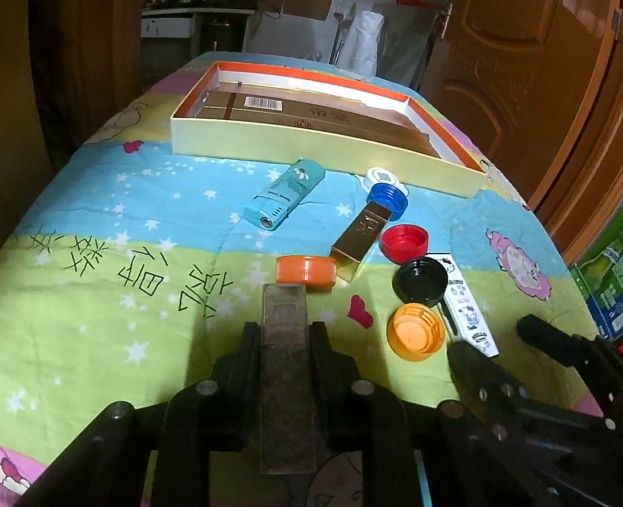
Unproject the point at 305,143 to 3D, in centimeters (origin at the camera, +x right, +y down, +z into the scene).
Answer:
(-0.4, -8.6, 21.9)

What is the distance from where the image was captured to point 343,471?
3.79 inches

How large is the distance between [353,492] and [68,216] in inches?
8.60

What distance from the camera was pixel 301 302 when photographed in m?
0.12

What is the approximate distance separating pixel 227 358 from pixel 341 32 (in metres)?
2.02

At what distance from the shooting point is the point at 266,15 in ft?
5.13

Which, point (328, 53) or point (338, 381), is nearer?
point (338, 381)

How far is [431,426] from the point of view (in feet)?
0.21

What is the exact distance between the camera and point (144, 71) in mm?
1440

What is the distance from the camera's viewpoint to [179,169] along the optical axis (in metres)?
0.20

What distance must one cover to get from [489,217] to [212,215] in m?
0.26

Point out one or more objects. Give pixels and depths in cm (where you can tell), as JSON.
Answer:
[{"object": "shallow yellow box", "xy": [318, 144], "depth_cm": 22.2}, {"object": "cloth-covered tabletop", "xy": [50, 303], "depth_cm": 10.3}, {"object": "clear rectangular case", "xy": [285, 351]}]

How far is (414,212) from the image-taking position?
0.23 m

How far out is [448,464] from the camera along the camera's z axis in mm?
51

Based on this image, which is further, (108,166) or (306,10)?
(306,10)

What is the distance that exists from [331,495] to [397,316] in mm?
93

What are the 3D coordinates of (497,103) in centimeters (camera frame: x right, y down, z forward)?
(55.6, -43.3, 65.2)

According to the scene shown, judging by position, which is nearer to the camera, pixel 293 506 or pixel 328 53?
pixel 293 506
